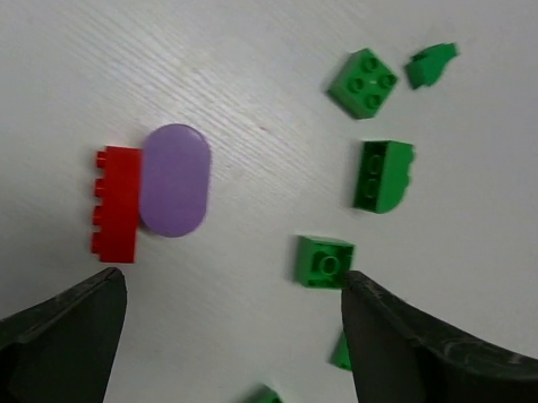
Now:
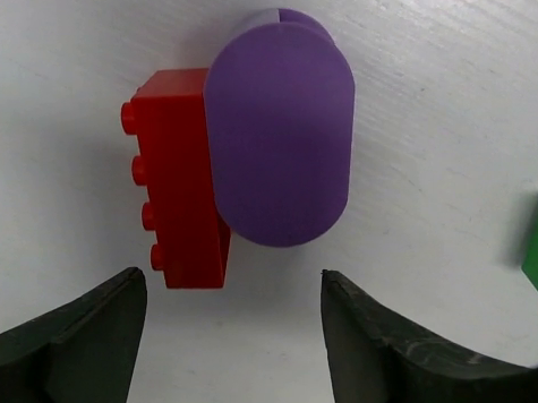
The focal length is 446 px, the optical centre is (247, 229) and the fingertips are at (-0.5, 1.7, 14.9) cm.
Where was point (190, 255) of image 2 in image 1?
[118, 241]
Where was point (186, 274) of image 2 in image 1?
[113, 253]
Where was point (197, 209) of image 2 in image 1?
[128, 213]
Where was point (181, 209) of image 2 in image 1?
[119, 213]
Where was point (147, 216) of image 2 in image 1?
[97, 217]
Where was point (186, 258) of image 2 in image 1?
[115, 244]
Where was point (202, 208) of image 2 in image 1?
[130, 213]
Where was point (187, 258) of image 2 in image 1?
[116, 244]
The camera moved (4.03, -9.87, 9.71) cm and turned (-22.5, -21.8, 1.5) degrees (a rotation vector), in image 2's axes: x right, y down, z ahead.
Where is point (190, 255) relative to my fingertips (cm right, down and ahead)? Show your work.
In image 1: (118, 241)
Lens distortion: small
With the camera's turn undone = (118, 241) rotated by (22.5, 21.8, -1.5) degrees = (289, 60)
Parallax in y = 60 − 255 = -195 px
Pixels from centre = 60 − 229 = -169 px
Depth = (focal length × move down − pixels from centre × move ahead) ÷ parallax = (446 × (-9.87) − (-169) × 9.71) ÷ (-195) = (-4402.02 − (-1640.99)) ÷ (-195) = -2761.03 ÷ (-195) = 14.2 cm
Right of the camera = (x − centre x) × depth ÷ focal length = (190 − 247) × 14.2 ÷ 446 = -1.8 cm
Down from the camera = (y − centre y) × depth ÷ focal length = (255 − 229) × 14.2 ÷ 446 = 0.8 cm
Offset = (right, down, depth) − fingertips = (-1.8, 0.8, 14.2) − (-0.5, 1.7, 14.9) = (-1.3, -0.9, -0.7) cm
Between the fingers? maybe
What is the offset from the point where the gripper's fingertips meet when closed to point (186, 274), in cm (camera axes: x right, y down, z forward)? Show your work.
In image 1: (113, 253)
Lens distortion: small
With the camera's turn undone = (113, 253) rotated by (22.5, 21.8, -1.5) degrees = (285, 74)
Parallax in y = 74 − 274 = -200 px
Pixels from centre = 74 − 229 = -155 px
Depth = (focal length × move down − pixels from centre × move ahead) ÷ parallax = (446 × (-9.87) − (-155) × 9.71) ÷ (-200) = (-4402.02 − (-1505.05)) ÷ (-200) = -2896.97 ÷ (-200) = 14.5 cm
Right of the camera = (x − centre x) × depth ÷ focal length = (186 − 247) × 14.5 ÷ 446 = -2.0 cm
Down from the camera = (y − centre y) × depth ÷ focal length = (274 − 229) × 14.5 ÷ 446 = 1.5 cm
Offset = (right, down, depth) − fingertips = (-2.0, 1.5, 14.5) − (-0.5, 1.7, 14.9) = (-1.5, -0.2, -0.4) cm
Between the fingers? yes
